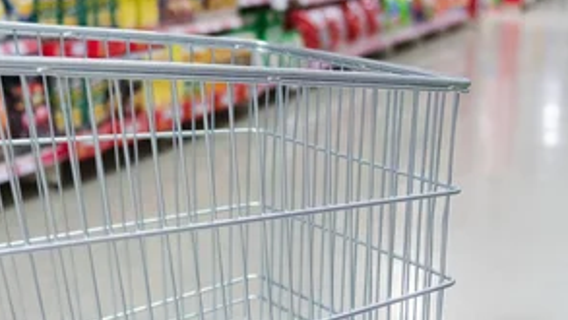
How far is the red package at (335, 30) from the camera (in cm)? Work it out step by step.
Endpoints: (331, 5), (340, 50)
Actual size ≈ 36.7 cm
Size in pixels = √((340 - 331)² + (50 - 5)²) = 46 px
Focal length ≈ 1000 px
Distance = focal length · actual size / size in pixels = 1000 · 36.7 / 46 = 797.8 cm
